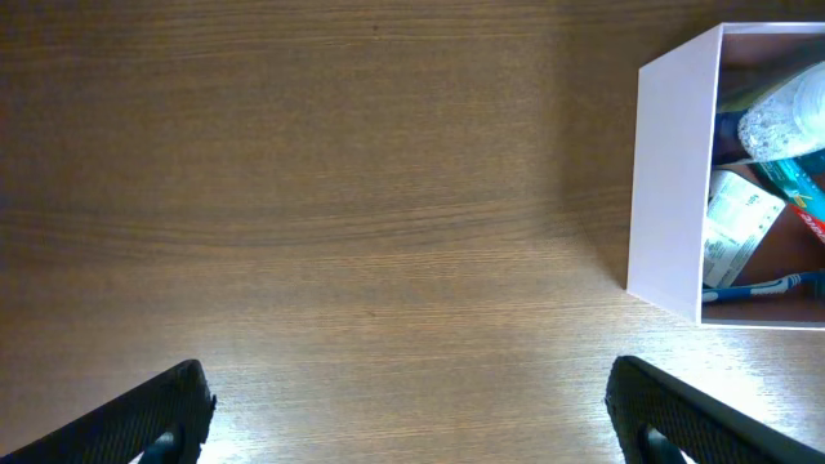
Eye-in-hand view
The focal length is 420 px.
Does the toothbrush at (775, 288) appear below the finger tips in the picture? no
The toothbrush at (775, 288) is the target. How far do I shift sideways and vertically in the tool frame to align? 29 centimetres right, 12 centimetres down
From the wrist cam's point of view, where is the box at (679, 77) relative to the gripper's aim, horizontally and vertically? 18 centimetres right, 4 centimetres up
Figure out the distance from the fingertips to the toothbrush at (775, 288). 38 centimetres
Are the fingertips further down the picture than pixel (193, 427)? no
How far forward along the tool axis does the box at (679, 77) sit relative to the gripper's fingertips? 24 centimetres
